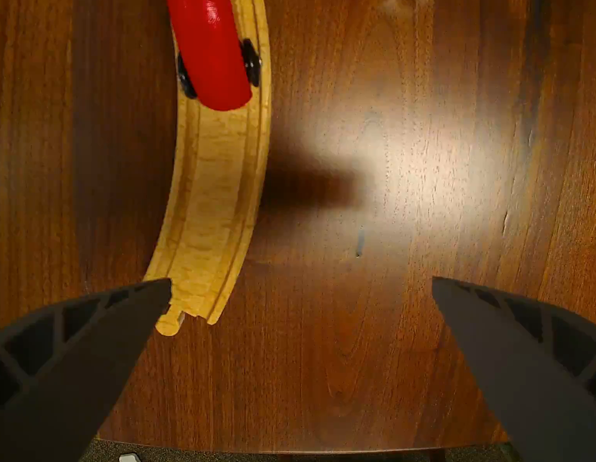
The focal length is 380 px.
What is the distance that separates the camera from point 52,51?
6.09 inches

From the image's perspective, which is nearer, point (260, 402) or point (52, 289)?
point (52, 289)

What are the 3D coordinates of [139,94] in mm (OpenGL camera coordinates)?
(-73, 61, -163)

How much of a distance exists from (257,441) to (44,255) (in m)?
0.156

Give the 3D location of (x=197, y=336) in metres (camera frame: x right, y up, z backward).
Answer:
(-0.052, -0.055, -0.199)

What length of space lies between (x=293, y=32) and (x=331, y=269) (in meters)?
0.114

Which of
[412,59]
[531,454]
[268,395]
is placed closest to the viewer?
[531,454]

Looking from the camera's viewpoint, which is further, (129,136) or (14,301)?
(14,301)

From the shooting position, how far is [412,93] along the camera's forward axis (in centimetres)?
16.6

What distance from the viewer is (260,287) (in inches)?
7.58

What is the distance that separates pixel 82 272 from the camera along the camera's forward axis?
18.7cm

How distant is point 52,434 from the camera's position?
0.219 ft

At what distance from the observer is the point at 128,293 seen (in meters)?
0.094

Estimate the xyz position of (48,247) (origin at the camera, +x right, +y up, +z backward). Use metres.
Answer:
(-0.126, -0.010, -0.183)

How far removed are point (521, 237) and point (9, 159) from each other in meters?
0.262

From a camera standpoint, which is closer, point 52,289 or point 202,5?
point 202,5

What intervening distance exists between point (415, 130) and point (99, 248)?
0.164 metres

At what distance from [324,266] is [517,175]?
0.351 ft

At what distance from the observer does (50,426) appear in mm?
66

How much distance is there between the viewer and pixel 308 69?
0.162 metres

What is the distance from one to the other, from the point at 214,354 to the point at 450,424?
14.6cm

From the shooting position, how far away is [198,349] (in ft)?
0.662

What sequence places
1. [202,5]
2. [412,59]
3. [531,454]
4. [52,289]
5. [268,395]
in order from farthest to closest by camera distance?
[268,395] > [52,289] > [412,59] > [202,5] > [531,454]
